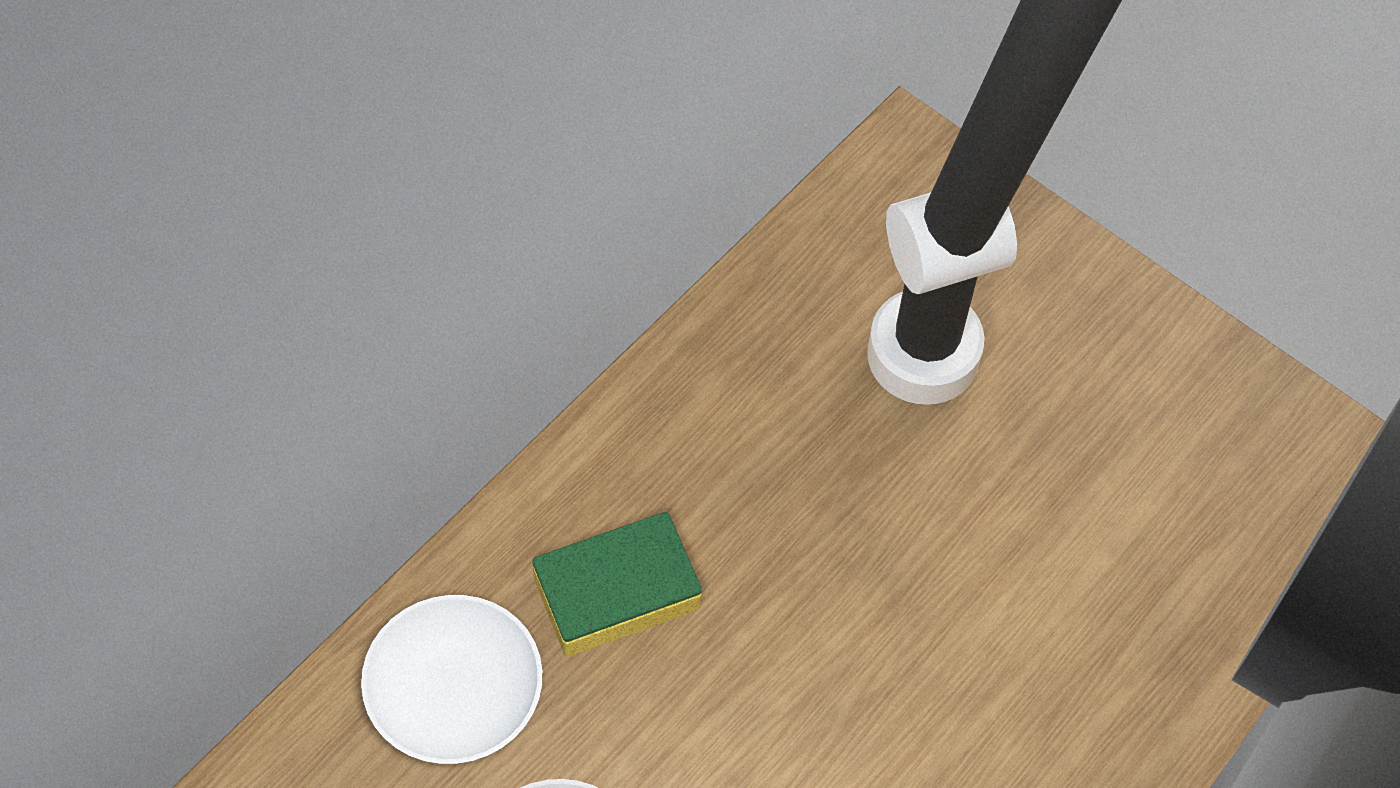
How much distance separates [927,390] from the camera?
1.525 metres

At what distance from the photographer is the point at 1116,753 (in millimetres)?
1426

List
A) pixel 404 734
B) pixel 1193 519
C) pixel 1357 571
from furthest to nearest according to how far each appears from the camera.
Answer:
1. pixel 1193 519
2. pixel 404 734
3. pixel 1357 571

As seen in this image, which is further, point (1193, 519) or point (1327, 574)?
point (1193, 519)

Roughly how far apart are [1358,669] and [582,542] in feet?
2.742

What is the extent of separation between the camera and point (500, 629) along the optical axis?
143.7 centimetres

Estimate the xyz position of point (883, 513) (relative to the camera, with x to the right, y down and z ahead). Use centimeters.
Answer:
(12.5, 8.1, 150.5)

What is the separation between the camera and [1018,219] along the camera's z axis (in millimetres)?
1625

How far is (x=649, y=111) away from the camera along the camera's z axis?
2513 millimetres

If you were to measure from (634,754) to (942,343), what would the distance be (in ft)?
1.138

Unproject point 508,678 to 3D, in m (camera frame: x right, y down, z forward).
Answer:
(-0.124, 0.184, 1.432)

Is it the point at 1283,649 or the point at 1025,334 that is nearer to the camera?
the point at 1283,649

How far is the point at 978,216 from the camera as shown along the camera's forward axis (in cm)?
134.2

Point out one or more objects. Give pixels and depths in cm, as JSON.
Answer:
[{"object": "bowl", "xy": [451, 679], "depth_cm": 143.4}]

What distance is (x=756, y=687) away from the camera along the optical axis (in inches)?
56.73

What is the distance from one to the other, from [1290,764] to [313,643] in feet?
5.320

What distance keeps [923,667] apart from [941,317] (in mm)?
231

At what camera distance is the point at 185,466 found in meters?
2.278
